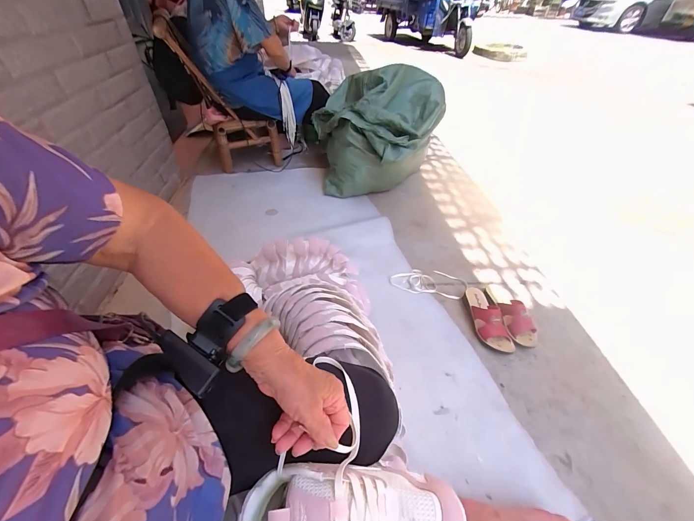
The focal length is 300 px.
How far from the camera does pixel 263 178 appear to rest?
1428 millimetres

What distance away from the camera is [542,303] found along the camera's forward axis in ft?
3.376

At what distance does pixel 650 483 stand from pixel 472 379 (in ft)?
1.337

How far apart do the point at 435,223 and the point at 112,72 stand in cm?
121.5

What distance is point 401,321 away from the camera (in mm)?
893

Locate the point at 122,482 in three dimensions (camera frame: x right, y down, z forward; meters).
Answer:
(-0.166, 0.163, 0.221)

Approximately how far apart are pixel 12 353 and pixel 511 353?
95.3 centimetres

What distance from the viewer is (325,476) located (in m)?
0.311

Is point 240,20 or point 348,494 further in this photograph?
point 240,20

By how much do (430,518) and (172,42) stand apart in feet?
4.854

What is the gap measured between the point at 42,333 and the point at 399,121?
126.1 cm

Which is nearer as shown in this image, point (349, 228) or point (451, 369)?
point (451, 369)

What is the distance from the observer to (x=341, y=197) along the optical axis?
1.347 metres

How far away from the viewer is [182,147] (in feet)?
5.335

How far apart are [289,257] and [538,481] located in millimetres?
773

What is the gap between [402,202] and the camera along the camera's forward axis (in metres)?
1.352

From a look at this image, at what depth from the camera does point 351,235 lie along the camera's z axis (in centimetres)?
113.0

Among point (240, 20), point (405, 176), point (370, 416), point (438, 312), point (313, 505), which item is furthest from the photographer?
point (405, 176)

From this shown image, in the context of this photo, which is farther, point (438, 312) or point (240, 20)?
point (240, 20)

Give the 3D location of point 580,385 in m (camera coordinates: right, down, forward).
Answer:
(0.622, 0.332, 0.797)

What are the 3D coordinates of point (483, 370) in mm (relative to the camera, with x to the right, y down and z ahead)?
(369, 296, 806)

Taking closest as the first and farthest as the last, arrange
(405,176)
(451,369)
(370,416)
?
(370,416) → (451,369) → (405,176)

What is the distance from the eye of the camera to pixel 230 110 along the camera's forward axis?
126.9 centimetres
